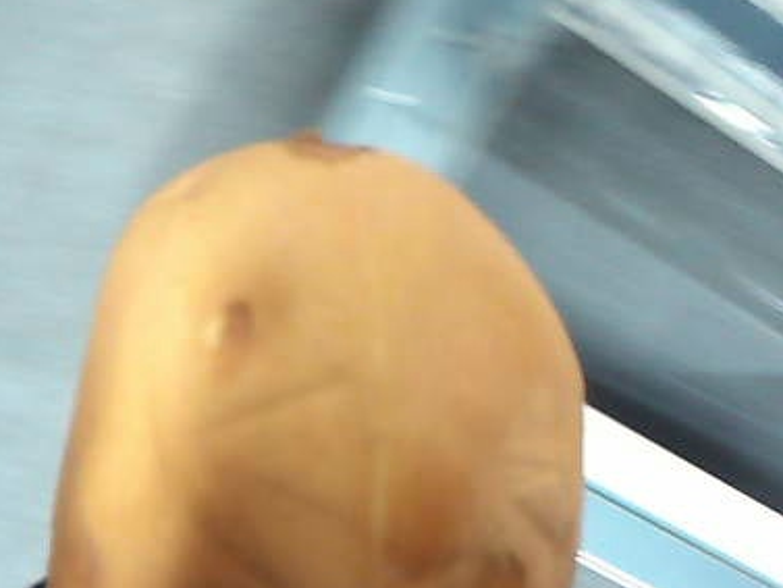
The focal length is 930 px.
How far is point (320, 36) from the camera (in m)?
0.28
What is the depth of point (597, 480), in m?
0.31
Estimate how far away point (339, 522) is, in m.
0.09
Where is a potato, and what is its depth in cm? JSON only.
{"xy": [320, 574], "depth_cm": 8.7}
